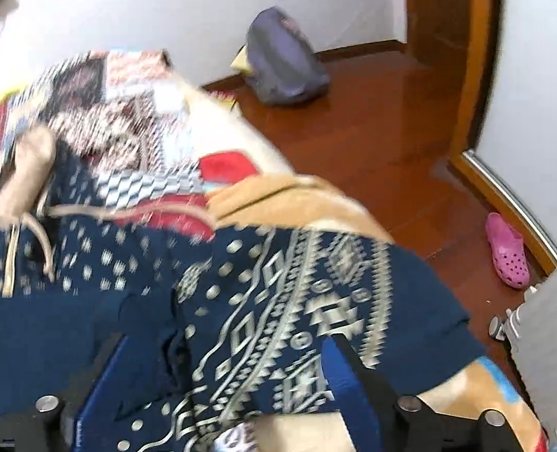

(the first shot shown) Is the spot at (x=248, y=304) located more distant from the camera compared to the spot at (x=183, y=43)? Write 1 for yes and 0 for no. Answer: 0
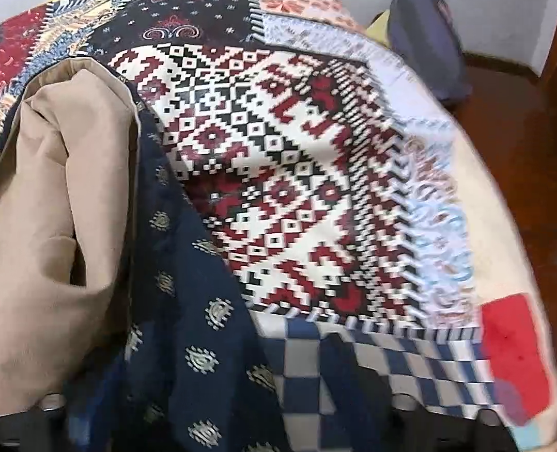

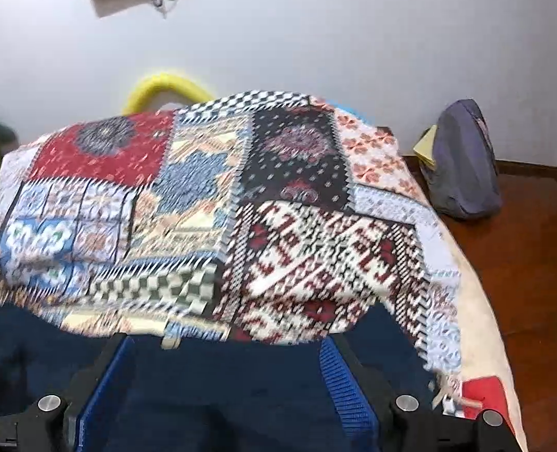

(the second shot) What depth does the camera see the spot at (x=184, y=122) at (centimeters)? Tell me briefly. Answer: Looks like 18.8cm.
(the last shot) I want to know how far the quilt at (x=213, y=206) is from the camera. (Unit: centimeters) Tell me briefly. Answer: Its depth is about 39.6cm.
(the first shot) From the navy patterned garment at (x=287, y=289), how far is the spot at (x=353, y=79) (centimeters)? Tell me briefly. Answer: It comes to 149.3cm.
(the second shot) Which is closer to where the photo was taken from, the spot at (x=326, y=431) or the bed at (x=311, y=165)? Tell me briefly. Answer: Going with the spot at (x=326, y=431).
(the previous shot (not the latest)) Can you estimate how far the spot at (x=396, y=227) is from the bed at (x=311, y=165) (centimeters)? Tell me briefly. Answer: Roughly 6.5cm in a straight line.
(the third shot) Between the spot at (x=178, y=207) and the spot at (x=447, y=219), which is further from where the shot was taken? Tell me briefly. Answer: the spot at (x=447, y=219)
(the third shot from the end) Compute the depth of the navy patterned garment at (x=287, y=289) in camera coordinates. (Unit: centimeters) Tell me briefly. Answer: Estimated at 23.4cm.
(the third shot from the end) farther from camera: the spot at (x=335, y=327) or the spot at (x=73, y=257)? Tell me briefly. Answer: It would be the spot at (x=73, y=257).
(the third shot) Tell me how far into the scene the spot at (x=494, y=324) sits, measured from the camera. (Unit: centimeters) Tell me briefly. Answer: Estimated at 35.1cm.
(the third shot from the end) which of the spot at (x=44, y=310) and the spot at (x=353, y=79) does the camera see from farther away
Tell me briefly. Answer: The spot at (x=353, y=79) is farther.
